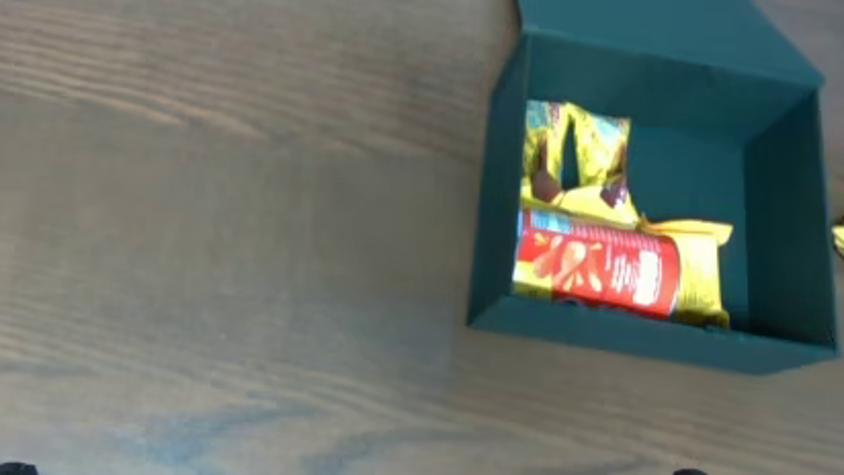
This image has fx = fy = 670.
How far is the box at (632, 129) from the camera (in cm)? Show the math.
Real span ≈ 20.8 cm
Edges: (491, 116), (821, 147)
Span in the image = √((821 - 491)² + (147 - 116)²) = 331 px
Depth = focal length · real span / span in the image = 670 · 20.8 / 331 = 42.1 cm
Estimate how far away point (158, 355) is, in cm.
41.7
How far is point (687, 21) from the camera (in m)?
0.470
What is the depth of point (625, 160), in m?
0.464
